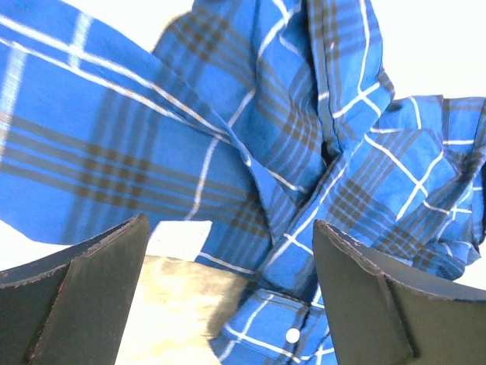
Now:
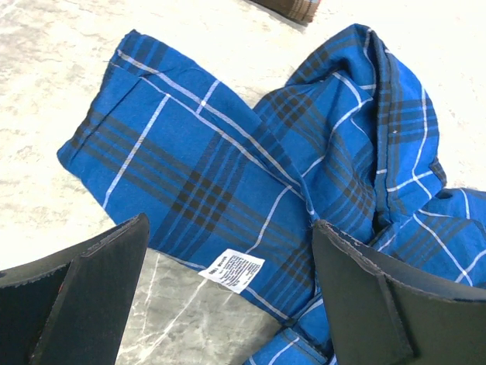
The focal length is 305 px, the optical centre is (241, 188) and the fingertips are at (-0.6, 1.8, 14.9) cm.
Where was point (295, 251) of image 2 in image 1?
[243, 204]
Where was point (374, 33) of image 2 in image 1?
out of view
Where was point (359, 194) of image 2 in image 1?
[301, 128]
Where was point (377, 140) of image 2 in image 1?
[313, 59]
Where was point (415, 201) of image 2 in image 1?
[364, 122]
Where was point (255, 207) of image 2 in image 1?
[183, 169]
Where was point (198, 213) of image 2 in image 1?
[111, 192]
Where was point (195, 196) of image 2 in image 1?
[102, 174]
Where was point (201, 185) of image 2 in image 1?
[105, 160]
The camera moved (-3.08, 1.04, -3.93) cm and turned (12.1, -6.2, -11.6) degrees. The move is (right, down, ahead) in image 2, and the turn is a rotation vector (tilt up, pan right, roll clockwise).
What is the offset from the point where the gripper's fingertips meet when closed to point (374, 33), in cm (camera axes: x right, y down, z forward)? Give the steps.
Same point in image 1: out of view, so can't triangulate
Estimated depth ≈ 24.8 cm
Right of the camera ≈ 11.0 cm
Down from the camera ≈ -12.8 cm
From the fingertips = (right, down, depth) − fingertips = (11.0, -12.8, 24.8) − (-0.6, 1.8, 14.9) = (11.6, -14.6, 9.9) cm
Would the fingertips close on that exact spot? no
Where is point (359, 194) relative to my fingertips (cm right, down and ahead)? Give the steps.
Same point in image 1: (301, 128)
Lens distortion: small
Corrected for the turn = (301, 128) rotated by (-12.1, 6.2, 11.6) degrees = (339, 209)
Shift in x = 339 − 359 = -20 px
Pixels from centre = 339 − 241 = 98 px
Depth = (focal length × move right − pixels from centre × move ahead) ÷ shift = (305 × (-3.08) − 98 × (-3.93)) ÷ (-20) = (-939.4 − (-385.14)) ÷ (-20) = -554.26 ÷ (-20) = 27.7 cm
Right of the camera = (x − centre x) × depth ÷ focal length = (359 − 241) × 27.7 ÷ 305 = 10.7 cm
Down from the camera = (y − centre y) × depth ÷ focal length = (194 − 188) × 27.7 ÷ 305 = 0.5 cm
From the fingertips = (right, down, depth) − fingertips = (10.7, 0.5, 27.7) − (-0.6, 1.8, 14.9) = (11.3, -1.3, 12.8) cm
Would the fingertips close on that exact spot? no
